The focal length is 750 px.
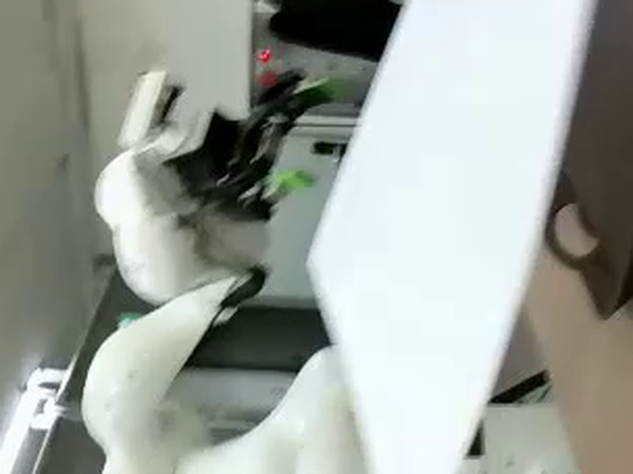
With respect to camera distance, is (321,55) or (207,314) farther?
(321,55)

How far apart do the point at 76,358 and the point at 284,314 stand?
1.668 meters

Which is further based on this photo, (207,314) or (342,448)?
(207,314)

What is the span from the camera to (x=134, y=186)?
74.8 centimetres

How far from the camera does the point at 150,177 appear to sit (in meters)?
0.738

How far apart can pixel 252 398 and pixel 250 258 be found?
14.728 ft

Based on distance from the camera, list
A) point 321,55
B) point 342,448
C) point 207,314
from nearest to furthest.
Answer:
1. point 342,448
2. point 207,314
3. point 321,55

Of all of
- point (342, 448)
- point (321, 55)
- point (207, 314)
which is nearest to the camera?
point (342, 448)

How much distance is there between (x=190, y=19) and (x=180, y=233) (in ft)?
11.957

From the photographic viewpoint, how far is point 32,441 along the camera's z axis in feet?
12.473

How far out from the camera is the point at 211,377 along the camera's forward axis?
5.312m

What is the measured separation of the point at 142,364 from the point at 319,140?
143.77 inches

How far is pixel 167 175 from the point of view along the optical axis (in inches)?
29.18

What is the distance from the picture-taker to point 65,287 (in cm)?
444.1

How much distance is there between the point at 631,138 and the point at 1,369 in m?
3.517

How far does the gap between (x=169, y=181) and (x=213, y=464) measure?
0.462 meters

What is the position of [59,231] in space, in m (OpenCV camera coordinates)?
(-1.515, -0.047, 4.266)

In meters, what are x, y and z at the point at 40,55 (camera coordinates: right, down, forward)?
(-1.479, -1.001, 3.801)

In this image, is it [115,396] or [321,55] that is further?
[321,55]

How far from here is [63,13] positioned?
3980 mm

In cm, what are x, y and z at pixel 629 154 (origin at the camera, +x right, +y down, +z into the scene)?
(25.1, -7.0, 56.9)

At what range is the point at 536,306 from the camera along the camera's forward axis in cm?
80.9

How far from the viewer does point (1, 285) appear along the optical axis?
347.5cm
